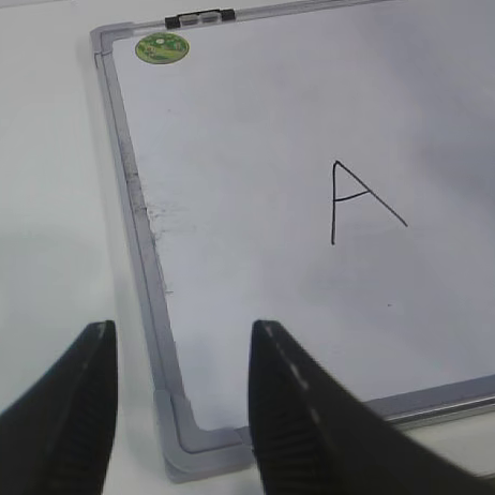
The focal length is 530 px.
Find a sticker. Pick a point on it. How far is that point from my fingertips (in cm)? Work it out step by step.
Where the fingertips would meet: at (183, 359), depth ~ 12.0 cm
Sticker: at (160, 47), depth ~ 53.7 cm
Forward = object depth - fingertip depth = 53.7 - 12.0 = 41.7 cm
Right of the fingertips ~ -1.6 cm
Down from the fingertips ~ -20.7 cm
Total distance = sqrt(forward**2 + right**2 + down**2) = sqrt(41.7**2 + (-1.6)**2 + (-20.7)**2) = 46.6 cm
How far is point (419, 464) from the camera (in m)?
0.067
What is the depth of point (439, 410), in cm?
30.1
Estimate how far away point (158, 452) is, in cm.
29.5
